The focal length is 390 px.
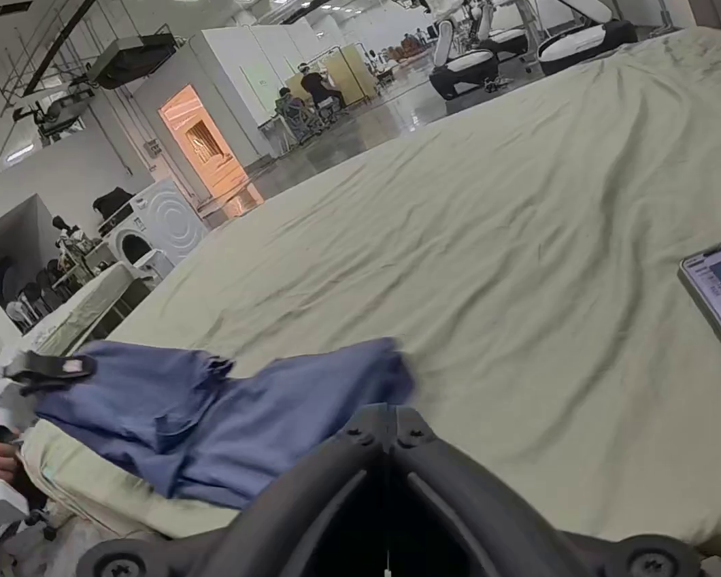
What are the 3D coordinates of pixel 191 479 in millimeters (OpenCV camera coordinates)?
(-166, 190, 333)

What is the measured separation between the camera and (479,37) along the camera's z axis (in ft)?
13.712

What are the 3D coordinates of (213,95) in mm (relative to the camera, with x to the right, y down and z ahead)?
(-3042, -3829, 6860)

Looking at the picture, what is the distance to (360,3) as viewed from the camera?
269.19 inches

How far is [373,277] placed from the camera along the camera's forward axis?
0.506 m

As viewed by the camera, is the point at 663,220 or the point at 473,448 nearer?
the point at 473,448

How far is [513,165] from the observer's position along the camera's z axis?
554mm

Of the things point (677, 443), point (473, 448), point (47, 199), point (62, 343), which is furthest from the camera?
point (47, 199)

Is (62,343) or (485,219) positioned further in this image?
(62,343)

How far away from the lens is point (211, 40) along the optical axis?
6.263m

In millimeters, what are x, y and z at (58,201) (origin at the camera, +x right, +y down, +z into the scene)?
(-5741, -1472, 5785)

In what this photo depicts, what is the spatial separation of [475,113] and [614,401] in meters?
0.931

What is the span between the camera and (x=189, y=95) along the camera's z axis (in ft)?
22.753

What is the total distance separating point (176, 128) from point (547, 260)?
886.6cm

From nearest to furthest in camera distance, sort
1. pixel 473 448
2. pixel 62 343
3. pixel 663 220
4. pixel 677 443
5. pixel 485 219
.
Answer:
1. pixel 677 443
2. pixel 473 448
3. pixel 663 220
4. pixel 485 219
5. pixel 62 343

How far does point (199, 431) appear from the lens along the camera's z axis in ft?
1.207

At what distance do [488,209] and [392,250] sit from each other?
143mm

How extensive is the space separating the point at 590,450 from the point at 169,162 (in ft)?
29.777

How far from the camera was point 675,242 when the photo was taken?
264 millimetres

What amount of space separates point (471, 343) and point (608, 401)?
0.131m

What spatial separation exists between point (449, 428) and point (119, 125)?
8.880 metres

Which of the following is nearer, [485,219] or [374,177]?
[485,219]

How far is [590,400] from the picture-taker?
22.2 centimetres
